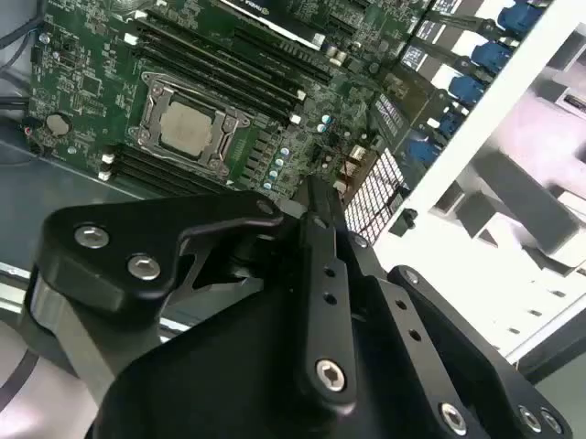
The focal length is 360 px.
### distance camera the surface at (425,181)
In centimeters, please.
20.0cm.

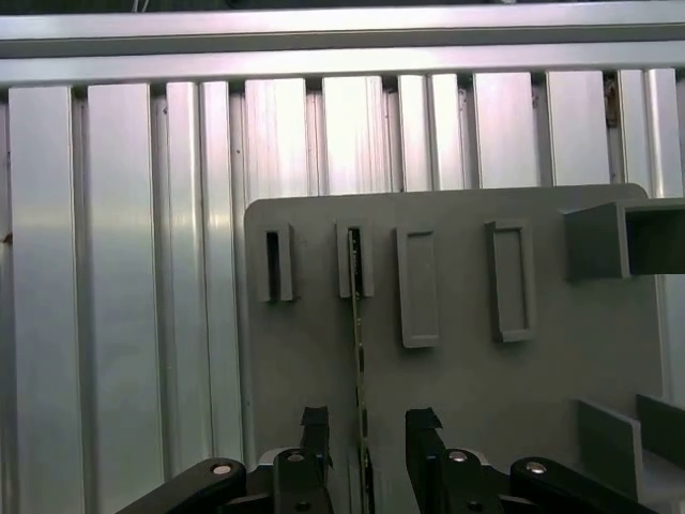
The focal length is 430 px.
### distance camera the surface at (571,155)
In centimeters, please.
22.3cm.

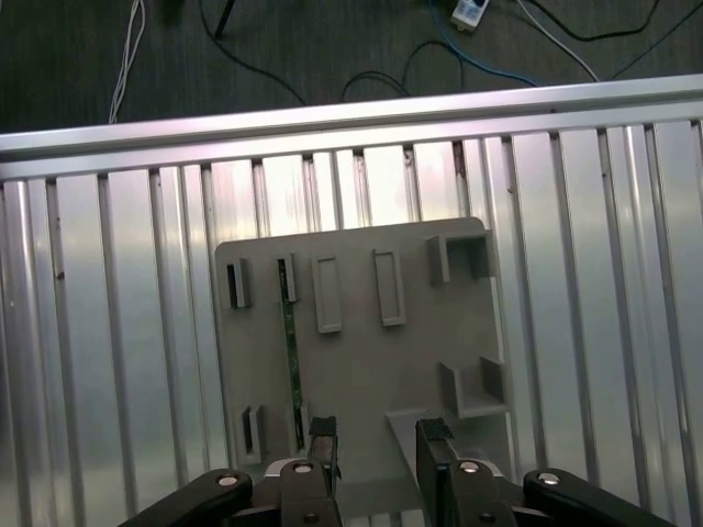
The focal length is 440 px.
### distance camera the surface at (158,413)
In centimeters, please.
32.9cm.

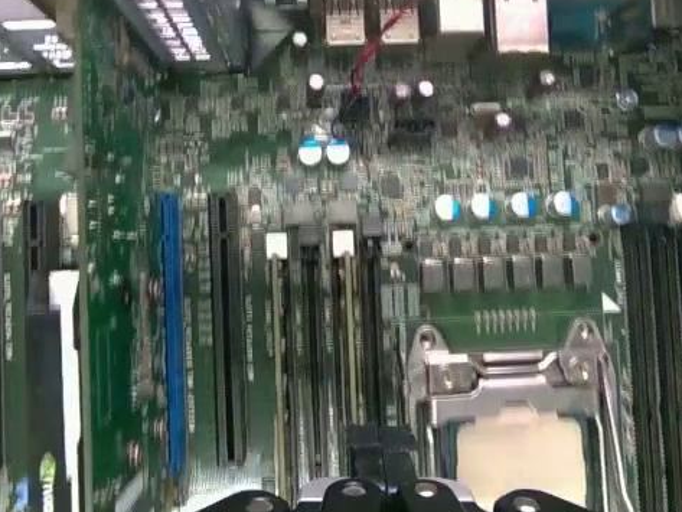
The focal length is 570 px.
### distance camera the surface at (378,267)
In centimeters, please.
19.7cm.

